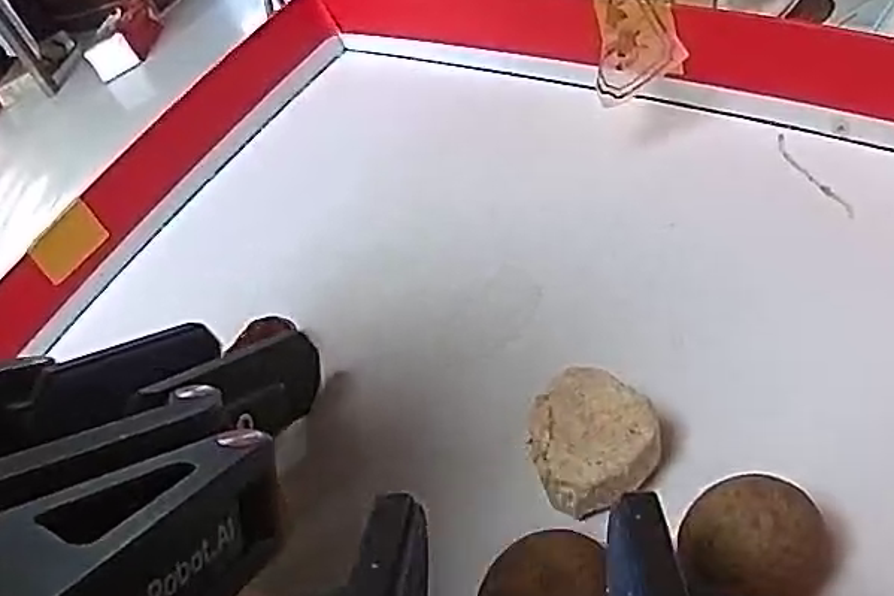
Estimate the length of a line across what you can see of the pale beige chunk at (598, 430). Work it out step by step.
Actual span ≈ 2.3 cm
Edges: (536, 470), (649, 399)
Span in the image = sqrt((649 - 536)^2 + (470 - 399)^2) = 133 px
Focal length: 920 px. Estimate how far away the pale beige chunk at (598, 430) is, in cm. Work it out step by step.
Distance from the camera = focal length * actual span / span in the image = 920 * 2.3 / 133 = 15.9 cm
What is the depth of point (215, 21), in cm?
295.6
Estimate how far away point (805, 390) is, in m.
0.164
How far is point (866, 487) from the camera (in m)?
0.146
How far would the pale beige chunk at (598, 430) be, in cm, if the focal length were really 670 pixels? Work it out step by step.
Distance from the camera = focal length * actual span / span in the image = 670 * 2.3 / 133 = 11.6 cm
